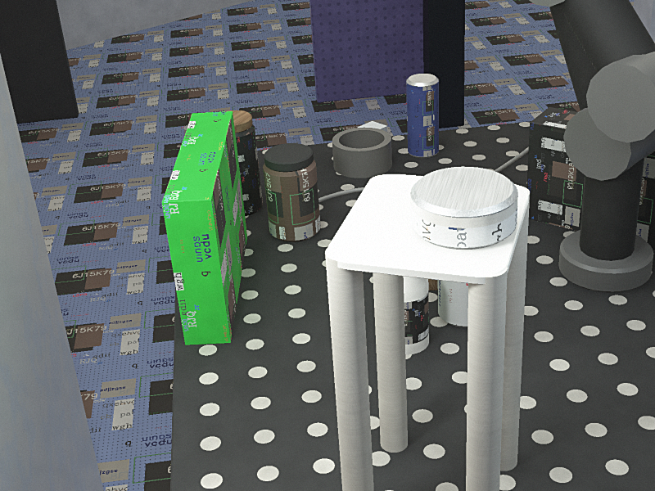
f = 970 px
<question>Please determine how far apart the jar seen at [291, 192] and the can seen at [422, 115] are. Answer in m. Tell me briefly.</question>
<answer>0.34 meters or so.</answer>
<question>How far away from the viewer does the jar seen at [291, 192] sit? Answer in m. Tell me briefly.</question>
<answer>1.36 meters.</answer>
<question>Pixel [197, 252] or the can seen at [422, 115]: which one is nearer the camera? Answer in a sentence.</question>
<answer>That's pixel [197, 252].</answer>
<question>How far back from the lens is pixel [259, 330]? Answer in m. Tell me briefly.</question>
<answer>Around 1.22 meters.</answer>
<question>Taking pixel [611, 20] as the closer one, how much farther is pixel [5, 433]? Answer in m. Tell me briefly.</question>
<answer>Just about 0.27 meters.</answer>
